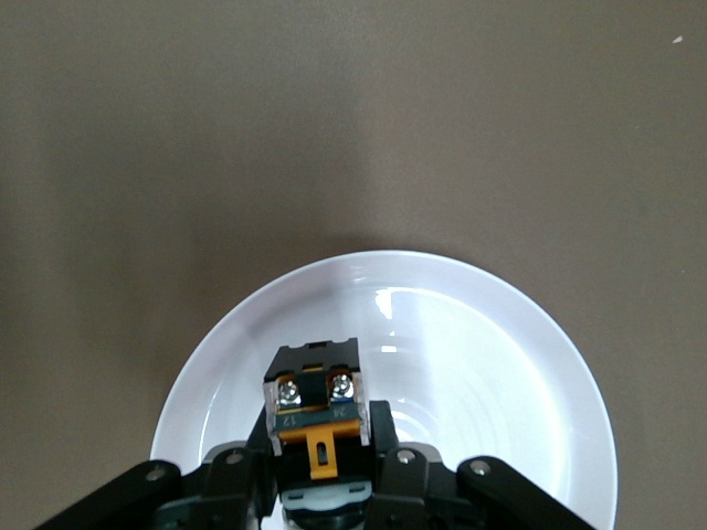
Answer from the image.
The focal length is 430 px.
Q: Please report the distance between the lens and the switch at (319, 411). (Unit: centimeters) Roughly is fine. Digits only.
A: 12
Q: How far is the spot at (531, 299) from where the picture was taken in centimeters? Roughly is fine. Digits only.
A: 19
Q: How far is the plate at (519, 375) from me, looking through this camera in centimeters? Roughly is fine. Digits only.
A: 18
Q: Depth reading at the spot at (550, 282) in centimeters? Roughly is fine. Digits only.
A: 19
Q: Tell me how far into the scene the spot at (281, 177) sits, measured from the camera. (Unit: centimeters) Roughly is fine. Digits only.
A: 18
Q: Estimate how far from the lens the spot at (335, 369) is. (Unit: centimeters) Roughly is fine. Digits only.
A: 13
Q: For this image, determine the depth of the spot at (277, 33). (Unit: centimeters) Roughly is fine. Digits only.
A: 18
